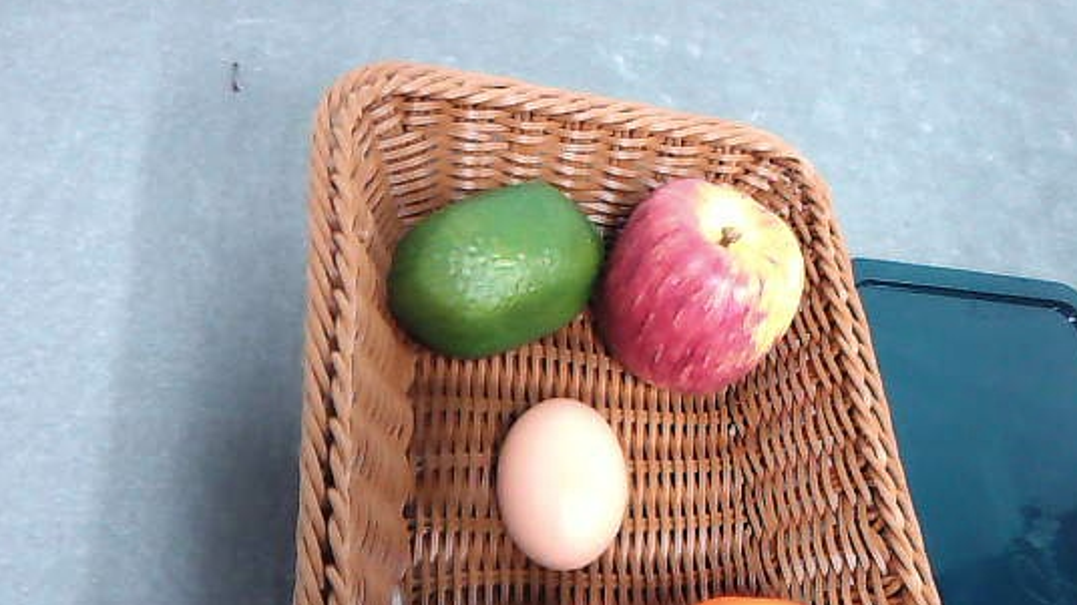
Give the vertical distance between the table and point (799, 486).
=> 3.3 cm
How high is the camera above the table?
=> 30.7 cm
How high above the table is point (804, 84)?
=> 0.0 cm
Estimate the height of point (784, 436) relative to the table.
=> 3.1 cm
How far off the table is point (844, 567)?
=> 4.3 cm
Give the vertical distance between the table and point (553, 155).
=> 4.6 cm
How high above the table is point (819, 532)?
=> 3.8 cm
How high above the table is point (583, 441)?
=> 4.8 cm
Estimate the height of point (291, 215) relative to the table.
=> 0.0 cm
